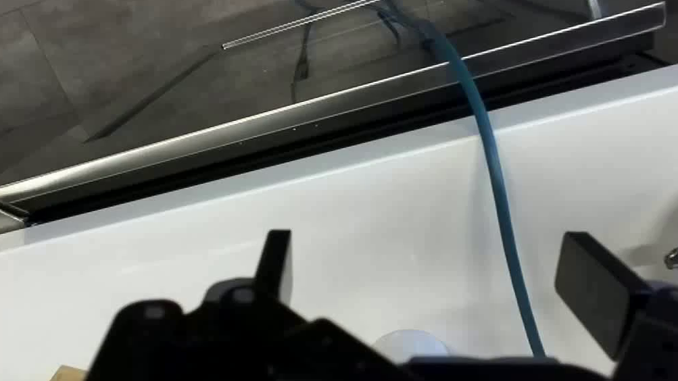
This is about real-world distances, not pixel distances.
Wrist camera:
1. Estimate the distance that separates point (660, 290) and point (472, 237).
approximately 266 millimetres
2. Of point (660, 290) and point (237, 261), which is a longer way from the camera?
point (237, 261)
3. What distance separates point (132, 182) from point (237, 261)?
approximately 122 millimetres
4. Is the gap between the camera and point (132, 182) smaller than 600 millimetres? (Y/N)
Y
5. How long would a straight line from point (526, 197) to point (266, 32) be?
approximately 1003 millimetres
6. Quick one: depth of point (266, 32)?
approximately 1232 millimetres
